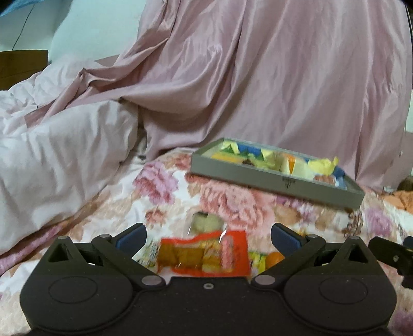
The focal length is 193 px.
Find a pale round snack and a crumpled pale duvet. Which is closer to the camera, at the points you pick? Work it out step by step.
Pale round snack: pixel (206, 222), depth ≈ 31.5 cm
Crumpled pale duvet: pixel (51, 154), depth ≈ 22.3 cm
Depths: 22.3 < 31.5
Answer: crumpled pale duvet
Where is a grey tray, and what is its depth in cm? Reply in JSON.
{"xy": [273, 182], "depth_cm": 32.0}
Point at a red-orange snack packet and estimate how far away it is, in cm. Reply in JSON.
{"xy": [203, 254], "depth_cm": 24.7}
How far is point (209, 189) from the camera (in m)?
0.370
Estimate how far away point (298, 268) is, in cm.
6.4
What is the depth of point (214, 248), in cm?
25.4
